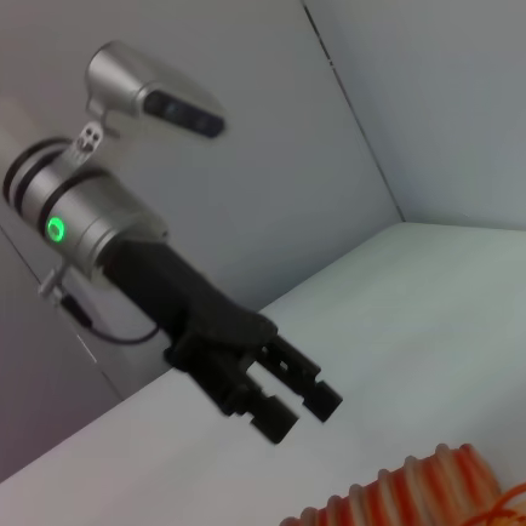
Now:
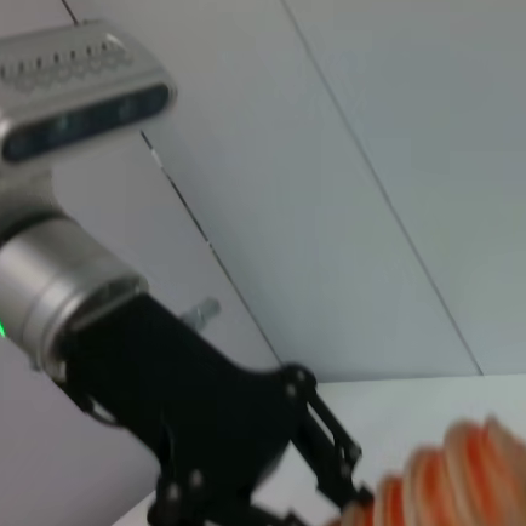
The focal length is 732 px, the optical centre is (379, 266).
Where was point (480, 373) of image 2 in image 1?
out of view
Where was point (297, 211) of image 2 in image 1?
[432, 34]
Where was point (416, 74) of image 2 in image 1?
out of view
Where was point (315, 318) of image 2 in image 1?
[437, 155]
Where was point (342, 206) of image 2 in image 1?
[485, 32]
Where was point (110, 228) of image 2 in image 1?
[233, 38]
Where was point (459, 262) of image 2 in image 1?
out of view
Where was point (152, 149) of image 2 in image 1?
out of view
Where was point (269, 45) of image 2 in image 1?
out of view
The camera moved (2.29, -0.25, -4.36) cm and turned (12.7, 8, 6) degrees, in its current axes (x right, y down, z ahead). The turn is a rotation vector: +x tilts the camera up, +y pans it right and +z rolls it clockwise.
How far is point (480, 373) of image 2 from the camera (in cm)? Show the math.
Match in image 1: out of view, so can't triangulate
Estimated depth: about 71.7 cm
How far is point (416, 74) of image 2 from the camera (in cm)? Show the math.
Match in image 1: out of view, so can't triangulate
Estimated depth: about 56.6 cm
